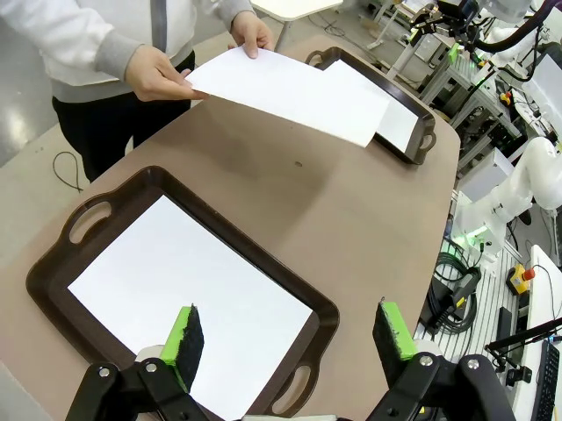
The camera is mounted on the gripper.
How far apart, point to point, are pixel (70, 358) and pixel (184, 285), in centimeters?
Close to 20.0 cm.
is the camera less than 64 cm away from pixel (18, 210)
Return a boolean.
False
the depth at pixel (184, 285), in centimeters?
Roughly 43.1 cm.
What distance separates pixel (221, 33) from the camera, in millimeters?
It's roughly 2370 mm from the lens.
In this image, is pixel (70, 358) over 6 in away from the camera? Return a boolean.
True
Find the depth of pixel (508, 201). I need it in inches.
Maybe 29.7 in.
